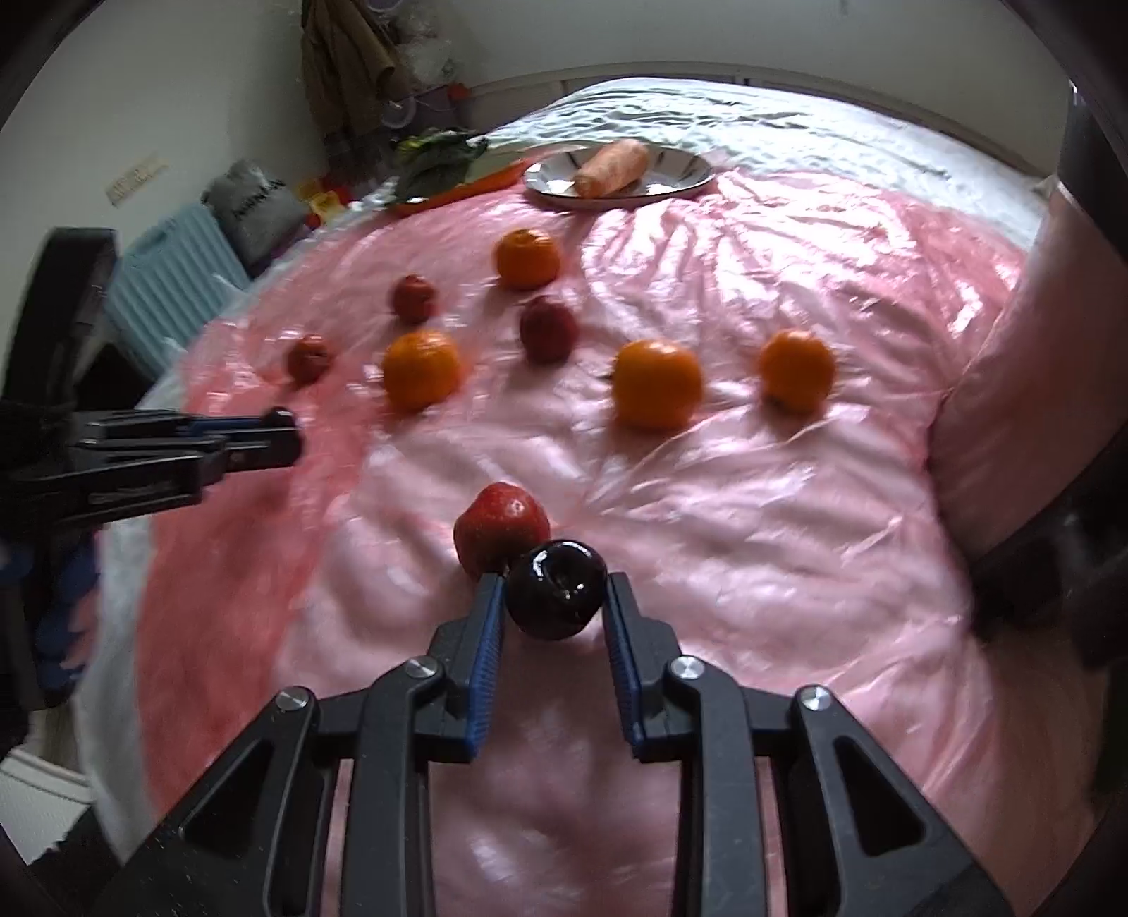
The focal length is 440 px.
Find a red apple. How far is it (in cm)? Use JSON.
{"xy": [499, 526], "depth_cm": 12.7}
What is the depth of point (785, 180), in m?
0.307
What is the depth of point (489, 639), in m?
0.092
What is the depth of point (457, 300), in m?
0.266
